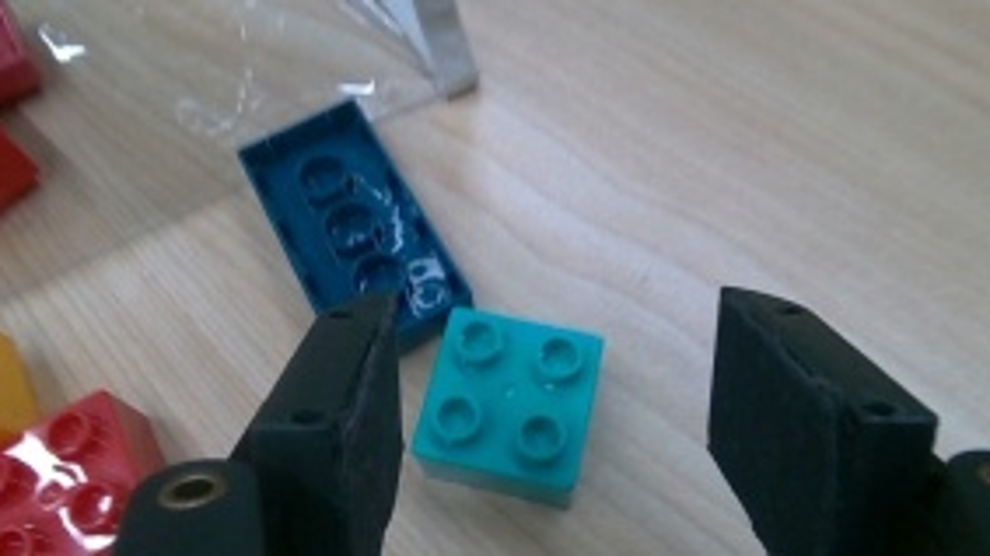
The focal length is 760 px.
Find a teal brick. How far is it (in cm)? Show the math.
Pixel: (508, 403)
Endpoints: (429, 383), (588, 423)
Size in the image = sqrt((588 - 429)**2 + (423 - 383)**2) = 164 px
Physical size ~ 3.1 cm
Depth = focal length * physical size / size in the image = 760 * 3.1 / 164 = 14.4 cm
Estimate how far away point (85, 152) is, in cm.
20.1
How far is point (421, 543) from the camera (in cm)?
15.3
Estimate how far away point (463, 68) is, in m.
0.197
